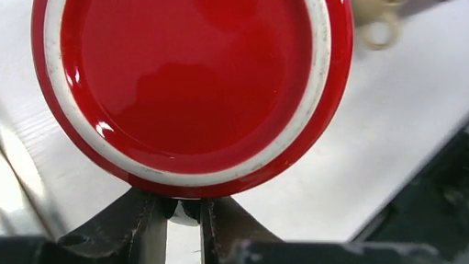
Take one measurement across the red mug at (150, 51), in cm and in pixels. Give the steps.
True size ≈ 7.9 cm
Edges: (33, 51), (351, 51)
Size in pixels = 351 - 33 = 318 px
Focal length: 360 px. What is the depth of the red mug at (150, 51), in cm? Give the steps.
Depth = focal length · true size / size in pixels = 360 · 7.9 / 318 = 8.9 cm
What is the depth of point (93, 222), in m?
0.09
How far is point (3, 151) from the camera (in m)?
0.33
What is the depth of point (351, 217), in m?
0.49
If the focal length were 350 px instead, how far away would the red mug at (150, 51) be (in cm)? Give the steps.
Depth = focal length · true size / size in pixels = 350 · 7.9 / 318 = 8.7 cm
